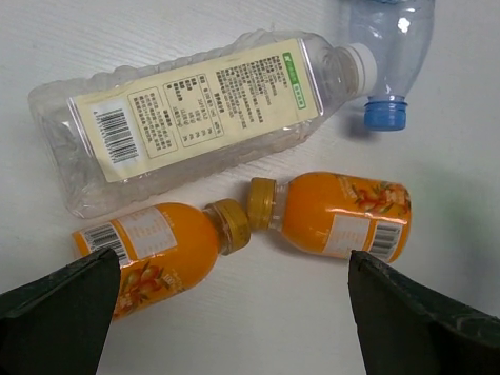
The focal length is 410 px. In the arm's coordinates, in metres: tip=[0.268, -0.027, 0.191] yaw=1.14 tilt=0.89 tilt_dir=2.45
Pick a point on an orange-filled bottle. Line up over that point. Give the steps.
Orange-filled bottle: pixel (168, 244)
Going straight down, the gripper lands at: (182, 232)
Gap right in the image ≈ -0.009 m
Gap up in the image ≈ -0.006 m
Image right, in the arm's axes = (cos(yaw), sin(yaw)) = (cos(1.14), sin(1.14)) = (0.418, 0.909)
Image up, in the arm's axes = (-sin(yaw), cos(yaw)) = (-0.909, 0.418)
Move = gap right × image right + gap up × image up = -0.009 × (0.418, 0.909) + (-0.006) × (-0.909, 0.418) = (0.002, -0.011) m
New position = tip + move = (0.268, -0.027) + (0.002, -0.011) = (0.270, -0.038) m
Distance to move = √(0.002² + (-0.011)²) = 0.011 m
Lined up before the move (within 0.02 m)? 0.011 < 0.02, so yes
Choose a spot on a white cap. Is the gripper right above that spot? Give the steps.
White cap: pixel (365, 63)
Going straight down, the gripper lands at: (182, 232)
Gap right in the image ≈ 0.131 m
Gap up in the image ≈ 0.118 m
Image right, in the arm's axes = (cos(yaw), sin(yaw)) = (cos(1.14), sin(1.14)) = (0.418, 0.909)
Image up, in the arm's axes = (-sin(yaw), cos(yaw)) = (-0.909, 0.418)
Move = gap right × image right + gap up × image up = 0.131 × (0.418, 0.909) + 0.118 × (-0.909, 0.418) = (-0.053, 0.168) m
New position = tip + move = (0.268, -0.027) + (-0.053, 0.168) = (0.215, 0.141) m
Distance to move = √((-0.053)² + 0.168²) = 0.176 m
Lined up (within 0.02 m)? 0.176 ≥ 0.02, so no
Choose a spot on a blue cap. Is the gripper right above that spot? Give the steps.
Blue cap: pixel (384, 116)
Going straight down, the gripper lands at: (182, 232)
Gap right in the image ≈ 0.159 m
Gap up in the image ≈ 0.086 m
Image right, in the arm's axes = (cos(yaw), sin(yaw)) = (cos(1.14), sin(1.14)) = (0.418, 0.909)
Image up, in the arm's axes = (-sin(yaw), cos(yaw)) = (-0.909, 0.418)
Move = gap right × image right + gap up × image up = 0.159 × (0.418, 0.909) + 0.086 × (-0.909, 0.418) = (-0.012, 0.180) m
New position = tip + move = (0.268, -0.027) + (-0.012, 0.180) = (0.256, 0.153) m
Distance to move = √((-0.012)² + 0.180²) = 0.180 m
Lined up (within 0.02 m)? 0.180 ≥ 0.02, so no
